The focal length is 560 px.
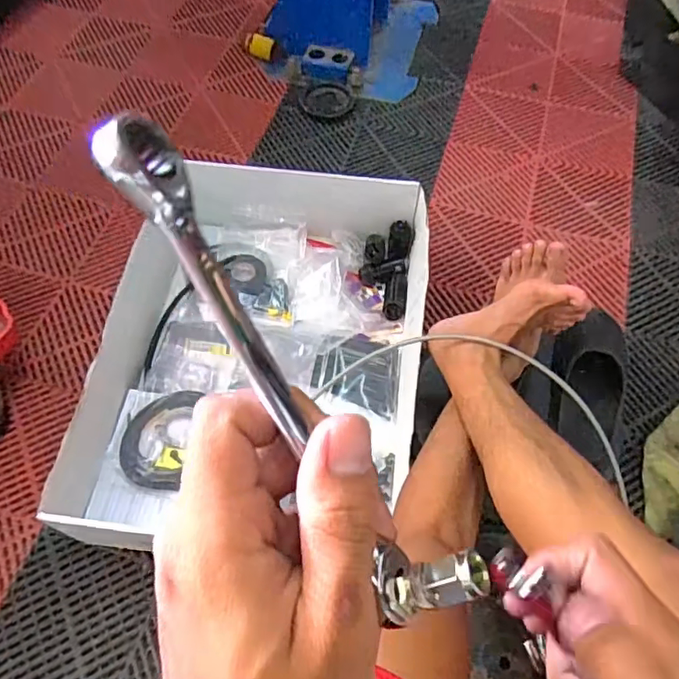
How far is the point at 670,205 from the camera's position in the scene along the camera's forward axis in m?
1.156

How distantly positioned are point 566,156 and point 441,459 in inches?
34.49

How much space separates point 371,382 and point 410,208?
0.349 m

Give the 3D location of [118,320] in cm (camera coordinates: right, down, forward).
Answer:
(-33.2, -2.9, 84.7)

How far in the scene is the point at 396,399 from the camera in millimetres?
905

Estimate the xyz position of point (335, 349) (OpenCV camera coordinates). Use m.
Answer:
(-0.006, 0.016, 0.945)

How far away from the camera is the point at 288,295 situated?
1009 millimetres

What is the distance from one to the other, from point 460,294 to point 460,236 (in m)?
0.136

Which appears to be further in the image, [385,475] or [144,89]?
[144,89]

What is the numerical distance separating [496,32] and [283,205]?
2.981 ft

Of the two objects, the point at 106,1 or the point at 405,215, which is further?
the point at 106,1

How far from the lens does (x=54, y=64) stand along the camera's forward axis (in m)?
1.336

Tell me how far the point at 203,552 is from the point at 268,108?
1.338 m

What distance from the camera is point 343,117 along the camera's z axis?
1.297m

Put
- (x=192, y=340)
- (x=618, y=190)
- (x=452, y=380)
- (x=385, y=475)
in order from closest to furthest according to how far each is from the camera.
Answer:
(x=452, y=380) < (x=385, y=475) < (x=192, y=340) < (x=618, y=190)

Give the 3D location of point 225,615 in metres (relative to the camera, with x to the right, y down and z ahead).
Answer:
(-0.028, 0.067, 0.137)

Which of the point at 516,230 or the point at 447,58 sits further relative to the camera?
the point at 447,58

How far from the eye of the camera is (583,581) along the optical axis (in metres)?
0.218

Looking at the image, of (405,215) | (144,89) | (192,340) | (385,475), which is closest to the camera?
(385,475)

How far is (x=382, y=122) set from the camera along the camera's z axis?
128.8 cm

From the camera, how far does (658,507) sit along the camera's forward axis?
0.823 m

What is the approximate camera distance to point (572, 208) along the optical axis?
3.826 feet

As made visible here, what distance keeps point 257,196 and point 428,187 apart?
0.374 m
